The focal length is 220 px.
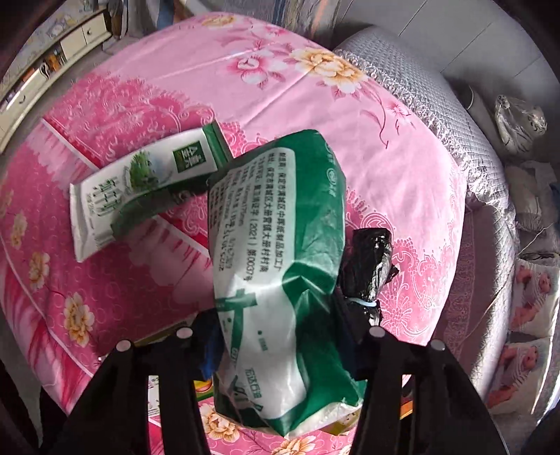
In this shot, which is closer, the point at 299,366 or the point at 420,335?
the point at 299,366

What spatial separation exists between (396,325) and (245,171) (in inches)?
8.16

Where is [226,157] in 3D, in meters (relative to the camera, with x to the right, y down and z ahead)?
(-0.045, -0.069, 0.170)

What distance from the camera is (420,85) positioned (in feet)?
1.966

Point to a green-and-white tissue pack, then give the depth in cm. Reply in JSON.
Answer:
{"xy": [277, 265], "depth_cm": 8.1}

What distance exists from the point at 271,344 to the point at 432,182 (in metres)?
0.313

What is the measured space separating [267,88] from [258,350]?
276 mm

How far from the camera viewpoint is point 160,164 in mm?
151

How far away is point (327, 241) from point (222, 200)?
0.054 metres

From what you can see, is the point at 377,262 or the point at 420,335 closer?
the point at 377,262

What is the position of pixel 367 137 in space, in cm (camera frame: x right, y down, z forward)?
(11.3, -13.1, 24.0)

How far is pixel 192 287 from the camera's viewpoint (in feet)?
0.537

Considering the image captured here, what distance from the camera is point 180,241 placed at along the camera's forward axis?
0.556 ft

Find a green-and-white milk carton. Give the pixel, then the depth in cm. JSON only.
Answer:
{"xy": [140, 188], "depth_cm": 14.5}

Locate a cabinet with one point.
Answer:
(53, 55)

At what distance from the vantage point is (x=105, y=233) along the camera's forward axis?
133mm

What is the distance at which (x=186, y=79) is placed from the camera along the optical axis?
0.202 meters

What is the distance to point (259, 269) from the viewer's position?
80mm

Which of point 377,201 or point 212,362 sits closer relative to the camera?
point 212,362

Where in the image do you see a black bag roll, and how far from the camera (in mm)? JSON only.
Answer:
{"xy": [370, 265], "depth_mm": 164}

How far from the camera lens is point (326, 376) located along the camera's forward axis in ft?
0.265
